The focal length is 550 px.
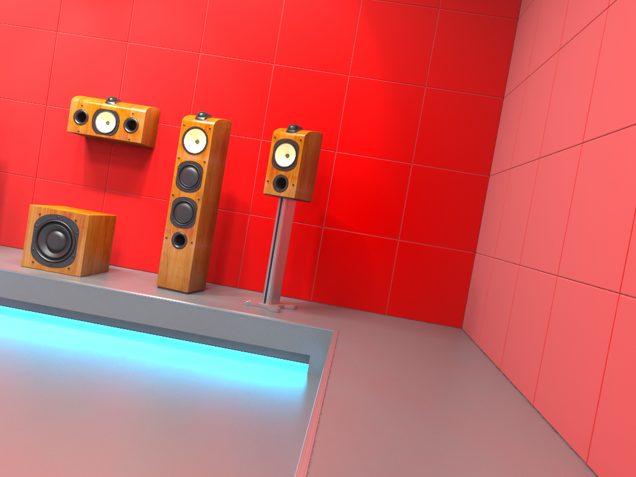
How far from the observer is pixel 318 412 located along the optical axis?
1630mm

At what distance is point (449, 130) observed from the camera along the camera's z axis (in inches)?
139

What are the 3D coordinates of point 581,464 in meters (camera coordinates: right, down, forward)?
(0.75, 0.65, 1.57)

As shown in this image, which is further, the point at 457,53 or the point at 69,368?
the point at 457,53

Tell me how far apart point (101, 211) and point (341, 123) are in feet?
5.66

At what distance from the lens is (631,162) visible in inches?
63.9

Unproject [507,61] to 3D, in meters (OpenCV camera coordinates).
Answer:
(1.20, -1.12, 3.49)

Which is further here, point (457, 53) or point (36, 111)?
point (36, 111)

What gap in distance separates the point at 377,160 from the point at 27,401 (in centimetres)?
242

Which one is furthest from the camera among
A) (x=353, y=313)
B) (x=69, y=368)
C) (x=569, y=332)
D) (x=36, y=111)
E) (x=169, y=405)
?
(x=36, y=111)

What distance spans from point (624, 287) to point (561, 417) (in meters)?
0.52

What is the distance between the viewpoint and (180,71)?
3669 mm

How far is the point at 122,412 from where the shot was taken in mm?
2010

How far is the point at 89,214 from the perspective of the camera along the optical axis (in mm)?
3135

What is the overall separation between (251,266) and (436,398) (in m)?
1.94

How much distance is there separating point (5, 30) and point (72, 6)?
1.62ft

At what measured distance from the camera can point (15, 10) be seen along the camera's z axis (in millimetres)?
3750

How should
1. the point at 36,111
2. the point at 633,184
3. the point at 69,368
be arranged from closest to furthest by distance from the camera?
the point at 633,184
the point at 69,368
the point at 36,111

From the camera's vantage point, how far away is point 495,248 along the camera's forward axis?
10.0 ft

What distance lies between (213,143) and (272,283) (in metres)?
0.87

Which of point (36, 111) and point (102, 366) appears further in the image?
point (36, 111)

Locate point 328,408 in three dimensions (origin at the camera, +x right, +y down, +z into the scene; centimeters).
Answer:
(3, 52, 169)

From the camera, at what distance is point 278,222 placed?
3.15 metres
